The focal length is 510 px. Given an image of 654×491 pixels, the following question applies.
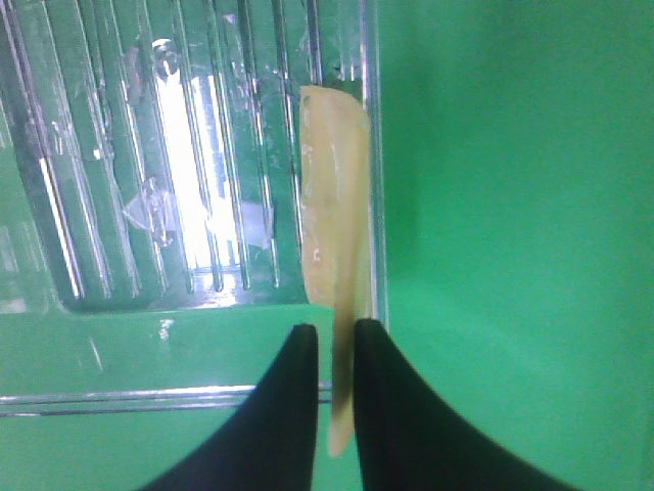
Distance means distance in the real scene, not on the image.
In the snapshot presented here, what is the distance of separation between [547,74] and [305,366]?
0.132 metres

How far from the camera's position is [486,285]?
0.198 metres

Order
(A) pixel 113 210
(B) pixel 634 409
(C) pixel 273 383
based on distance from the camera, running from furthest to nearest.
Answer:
1. (B) pixel 634 409
2. (A) pixel 113 210
3. (C) pixel 273 383

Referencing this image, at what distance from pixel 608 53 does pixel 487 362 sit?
122mm

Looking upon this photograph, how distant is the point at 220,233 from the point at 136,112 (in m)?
0.052

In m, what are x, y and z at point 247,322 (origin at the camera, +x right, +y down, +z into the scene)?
(-0.032, 0.039, 0.207)

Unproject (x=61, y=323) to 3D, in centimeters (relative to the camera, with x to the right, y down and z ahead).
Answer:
(-10.8, 3.9, 21.0)

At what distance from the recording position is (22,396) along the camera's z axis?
8.79 inches

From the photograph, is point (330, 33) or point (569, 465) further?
point (569, 465)

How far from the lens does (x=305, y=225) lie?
0.190 meters

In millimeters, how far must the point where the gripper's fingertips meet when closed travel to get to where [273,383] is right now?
33

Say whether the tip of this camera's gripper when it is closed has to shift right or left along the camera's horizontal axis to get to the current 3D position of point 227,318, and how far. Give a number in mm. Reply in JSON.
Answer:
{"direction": "left", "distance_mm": 40}

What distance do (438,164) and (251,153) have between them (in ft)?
0.219

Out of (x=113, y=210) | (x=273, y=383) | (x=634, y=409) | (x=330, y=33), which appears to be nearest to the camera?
(x=273, y=383)

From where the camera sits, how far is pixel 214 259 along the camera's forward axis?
197 mm

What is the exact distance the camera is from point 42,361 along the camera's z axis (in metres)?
0.217

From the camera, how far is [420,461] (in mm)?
66

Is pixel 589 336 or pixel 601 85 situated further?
pixel 589 336

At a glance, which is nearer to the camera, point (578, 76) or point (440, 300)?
point (578, 76)

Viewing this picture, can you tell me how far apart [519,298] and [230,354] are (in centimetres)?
11.8

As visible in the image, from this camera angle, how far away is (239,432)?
0.075 meters

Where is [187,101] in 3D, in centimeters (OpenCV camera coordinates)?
(-4.8, -4.3, 17.7)

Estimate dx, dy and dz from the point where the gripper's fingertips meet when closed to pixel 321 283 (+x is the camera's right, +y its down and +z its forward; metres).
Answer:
(-0.002, -0.009, 0.077)

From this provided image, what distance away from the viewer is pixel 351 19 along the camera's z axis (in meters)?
0.166

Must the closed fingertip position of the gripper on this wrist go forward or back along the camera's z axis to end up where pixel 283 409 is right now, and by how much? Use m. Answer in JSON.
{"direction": "back", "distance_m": 0.039}

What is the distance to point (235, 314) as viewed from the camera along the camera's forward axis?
0.206 metres

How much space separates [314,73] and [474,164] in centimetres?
6.5
